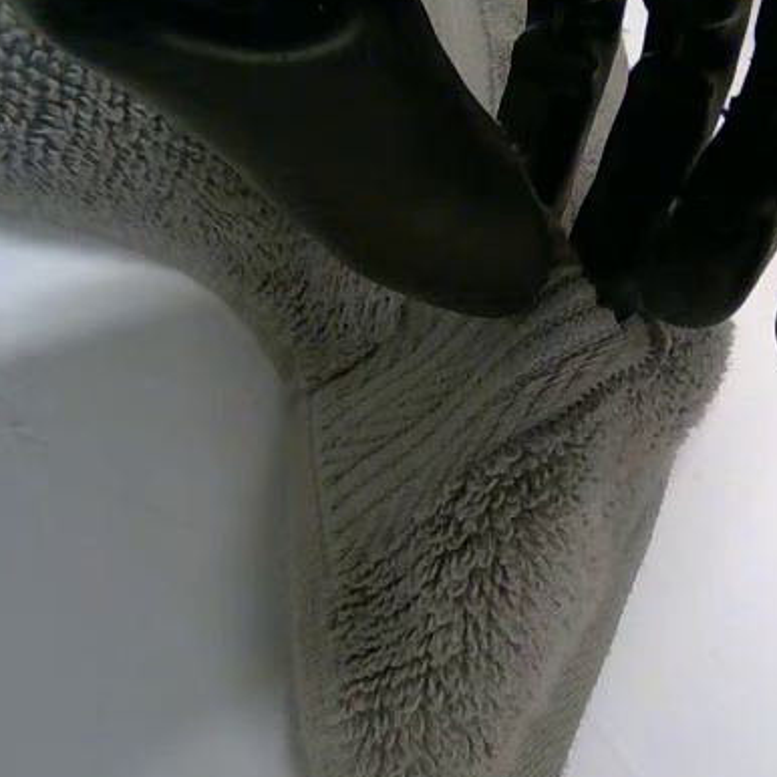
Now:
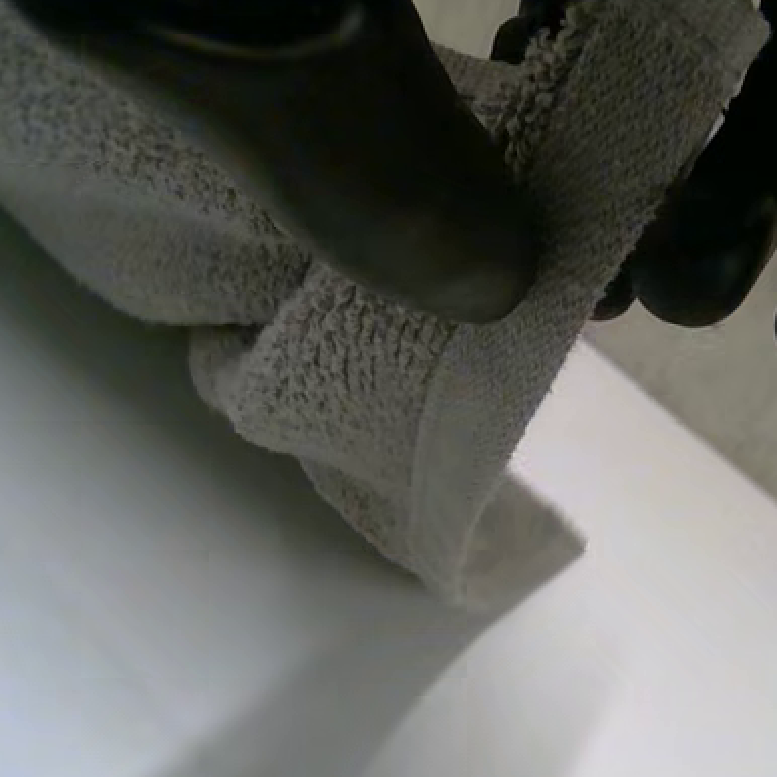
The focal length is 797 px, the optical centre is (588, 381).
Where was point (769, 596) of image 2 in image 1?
out of view
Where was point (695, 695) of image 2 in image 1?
out of view
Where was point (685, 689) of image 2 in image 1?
out of view
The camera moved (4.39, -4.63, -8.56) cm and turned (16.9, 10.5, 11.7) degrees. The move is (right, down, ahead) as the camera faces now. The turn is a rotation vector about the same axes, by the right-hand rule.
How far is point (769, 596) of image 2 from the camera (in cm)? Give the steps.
Same point in image 1: out of view, so can't triangulate
Estimated depth: about 53.4 cm
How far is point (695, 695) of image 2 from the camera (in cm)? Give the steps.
Same point in image 1: out of view, so can't triangulate
Estimated depth: about 38.5 cm
